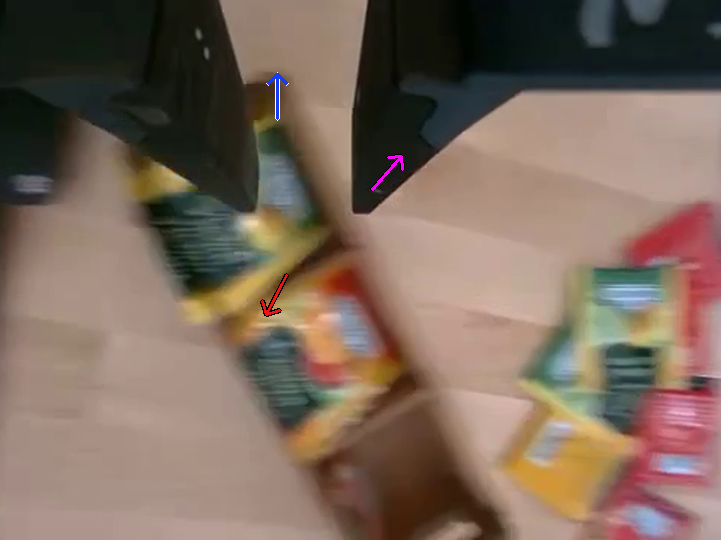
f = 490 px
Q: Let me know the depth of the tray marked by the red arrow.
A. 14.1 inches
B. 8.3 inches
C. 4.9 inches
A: B. 8.3 inches
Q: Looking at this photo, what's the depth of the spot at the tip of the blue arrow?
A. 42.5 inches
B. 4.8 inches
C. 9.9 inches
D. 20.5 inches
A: C. 9.9 inches
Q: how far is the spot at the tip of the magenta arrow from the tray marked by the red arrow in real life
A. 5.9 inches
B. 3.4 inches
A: A. 5.9 inches
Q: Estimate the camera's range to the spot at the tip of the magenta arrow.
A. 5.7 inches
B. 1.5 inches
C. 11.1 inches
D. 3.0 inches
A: D. 3.0 inches
